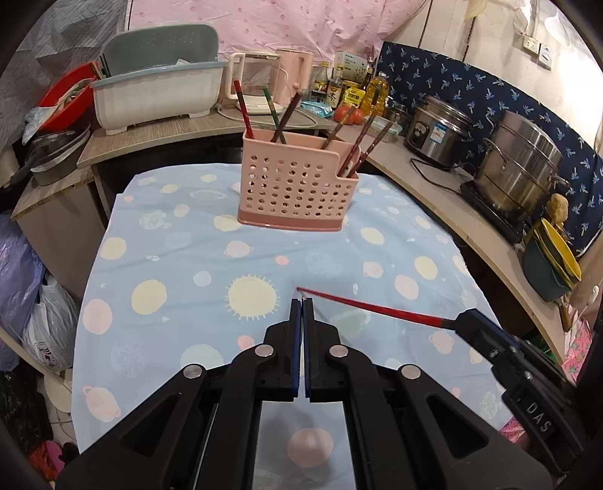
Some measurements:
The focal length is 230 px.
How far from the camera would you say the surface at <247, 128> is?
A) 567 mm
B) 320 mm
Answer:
B)
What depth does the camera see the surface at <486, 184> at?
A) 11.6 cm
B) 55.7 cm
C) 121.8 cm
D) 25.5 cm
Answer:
B)
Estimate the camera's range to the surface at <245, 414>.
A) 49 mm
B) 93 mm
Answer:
A)
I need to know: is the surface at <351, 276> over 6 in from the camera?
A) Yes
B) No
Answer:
A)
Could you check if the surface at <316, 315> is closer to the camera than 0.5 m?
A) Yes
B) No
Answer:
A)
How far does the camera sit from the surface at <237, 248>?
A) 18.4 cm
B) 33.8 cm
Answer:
B)
